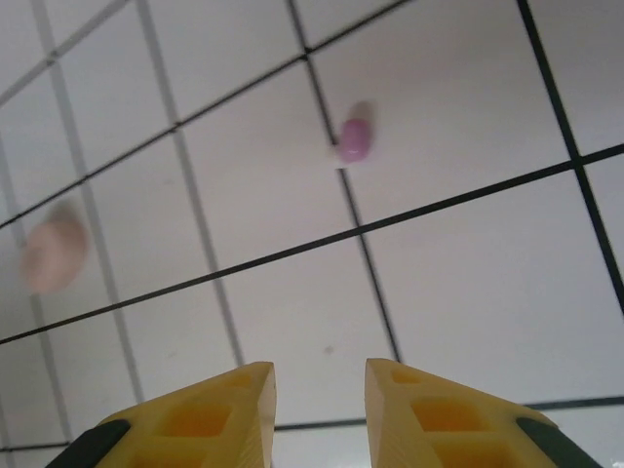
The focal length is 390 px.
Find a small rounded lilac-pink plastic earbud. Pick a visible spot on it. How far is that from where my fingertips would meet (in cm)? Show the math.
Where the fingertips would meet: pixel (320, 380), depth ≈ 9.3 cm
Small rounded lilac-pink plastic earbud: pixel (354, 145), depth ≈ 19.0 cm
Ahead = object depth − fingertip depth = 19.0 − 9.3 = 9.7 cm
Right of the fingertips ≈ 1.9 cm
Down from the fingertips ≈ -8.0 cm
Straight-line distance = √(ahead² + right² + down²) = √(9.7² + 1.9² + (-8.0)²) = 12.7 cm
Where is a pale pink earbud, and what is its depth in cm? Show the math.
Position in the image: (55, 253)
Edges: (54, 221), (54, 291)
Span in pixels = 291 − 221 = 70 px
Physical span ≈ 5.4 cm
Distance = focal length × physical span / span in pixels = 390 × 5.4 / 70 = 30.1 cm
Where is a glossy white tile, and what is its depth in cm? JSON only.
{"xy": [445, 72], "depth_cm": 17.9}
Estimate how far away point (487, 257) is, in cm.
17.7
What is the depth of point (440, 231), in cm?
18.5
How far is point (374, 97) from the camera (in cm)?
19.4
